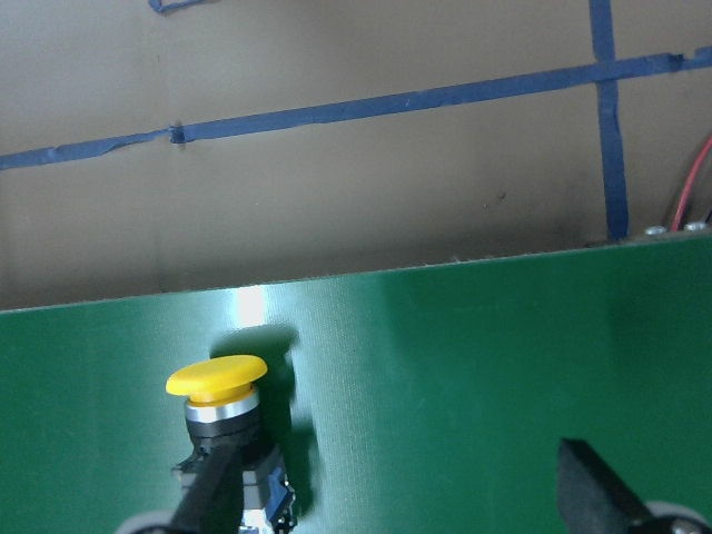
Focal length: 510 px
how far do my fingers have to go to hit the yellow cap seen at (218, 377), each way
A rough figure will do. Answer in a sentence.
Reaching the yellow cap seen at (218, 377) means the fingers travel 68 mm to the left, 10 mm up and 47 mm forward.
